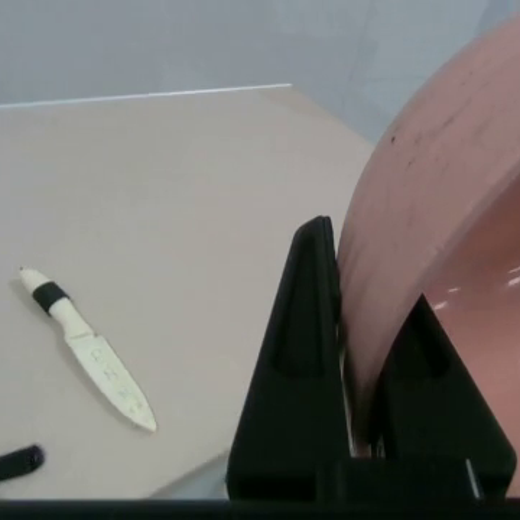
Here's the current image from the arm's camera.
narrower than 4 cm, the white-bladed knife at (87, 347)? Format: JSON

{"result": true}

So how far away from us is the white-bladed knife at (87, 347) in this picture? In centimeters, please. Format: JSON

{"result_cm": 38.1}

